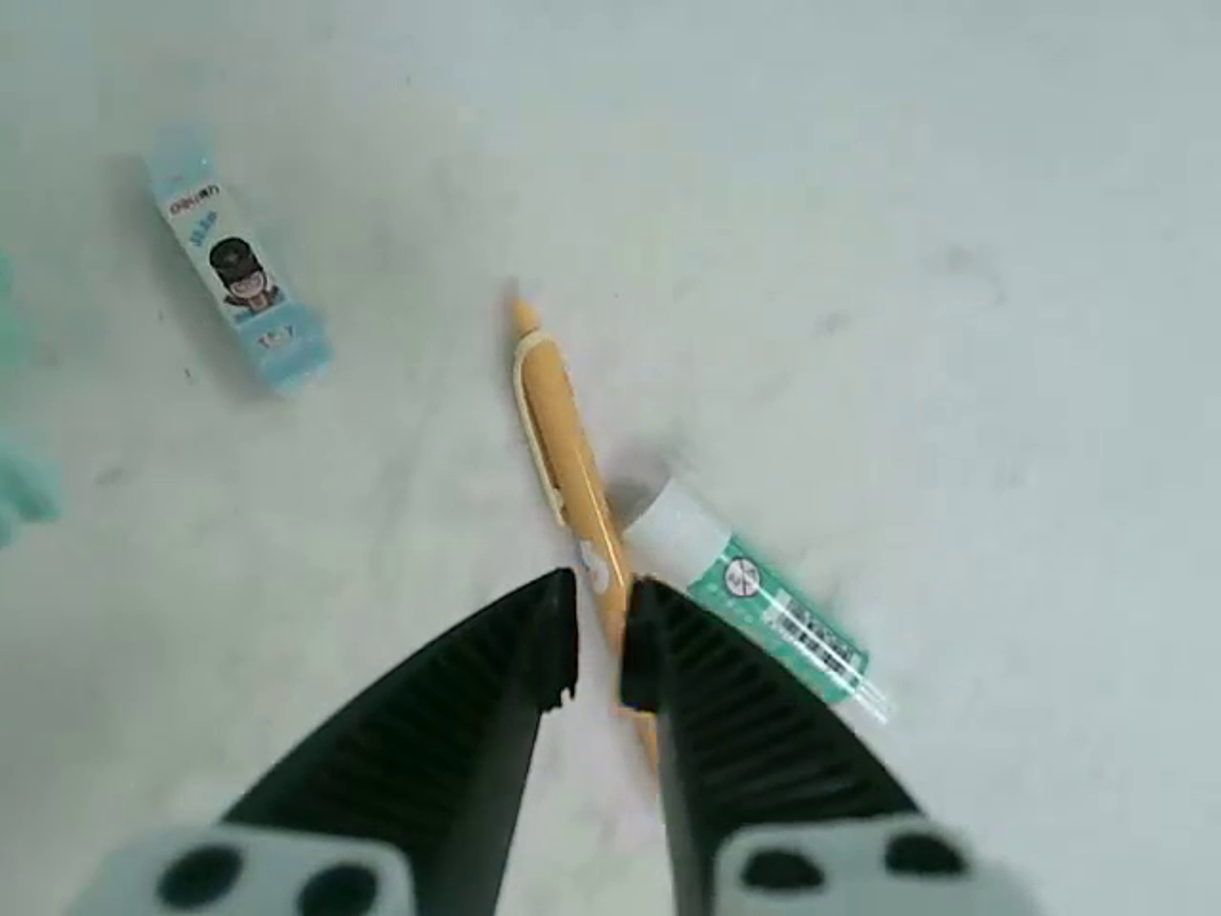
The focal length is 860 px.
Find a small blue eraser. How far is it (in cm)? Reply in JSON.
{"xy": [281, 334], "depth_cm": 20.2}
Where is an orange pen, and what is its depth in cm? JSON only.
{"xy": [558, 439], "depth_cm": 22.1}
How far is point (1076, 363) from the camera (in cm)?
25.8
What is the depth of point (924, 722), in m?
0.24
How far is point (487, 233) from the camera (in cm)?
22.7
